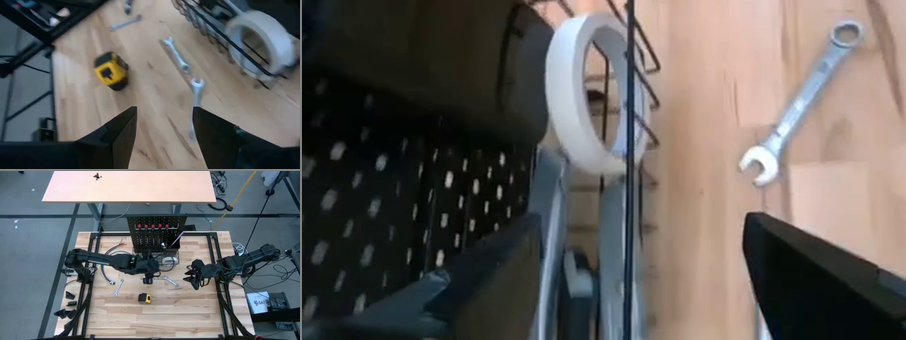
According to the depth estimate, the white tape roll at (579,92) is 0.256 m from the camera.
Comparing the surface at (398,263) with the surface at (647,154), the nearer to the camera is the surface at (398,263).
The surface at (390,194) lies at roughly 0.253 m from the camera.
